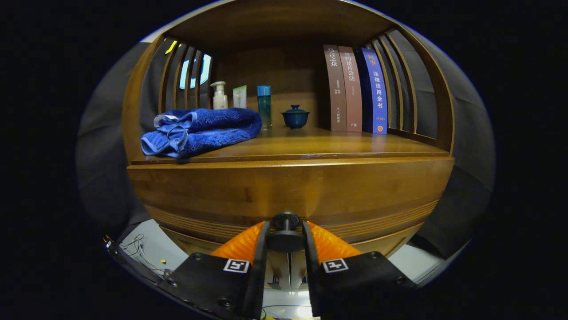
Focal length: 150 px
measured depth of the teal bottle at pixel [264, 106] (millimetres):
350
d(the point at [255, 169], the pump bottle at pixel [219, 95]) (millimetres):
359
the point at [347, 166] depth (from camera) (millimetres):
108
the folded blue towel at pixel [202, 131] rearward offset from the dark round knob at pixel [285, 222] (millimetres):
36
